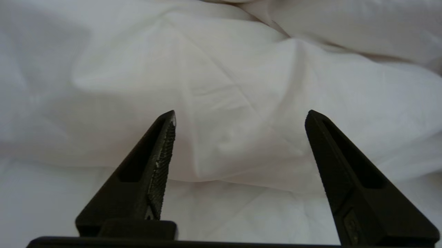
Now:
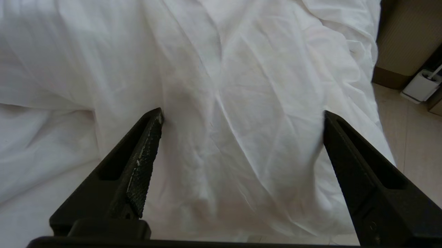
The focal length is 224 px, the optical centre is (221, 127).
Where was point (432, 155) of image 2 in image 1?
out of view
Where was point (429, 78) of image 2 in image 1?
out of view
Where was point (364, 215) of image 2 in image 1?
on the gripper
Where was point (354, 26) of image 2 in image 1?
out of view
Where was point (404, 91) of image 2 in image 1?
out of view
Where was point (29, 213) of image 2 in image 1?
[405, 150]
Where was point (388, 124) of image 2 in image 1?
out of view
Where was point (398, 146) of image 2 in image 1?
out of view
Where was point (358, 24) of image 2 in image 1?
out of view
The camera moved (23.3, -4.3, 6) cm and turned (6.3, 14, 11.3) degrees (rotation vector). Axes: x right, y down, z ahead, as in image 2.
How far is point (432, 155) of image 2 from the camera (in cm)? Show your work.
Same point in image 1: out of view, so can't triangulate
Estimated depth ≈ 99.2 cm
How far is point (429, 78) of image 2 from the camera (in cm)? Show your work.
Same point in image 1: out of view, so can't triangulate
Estimated depth ≈ 106.3 cm
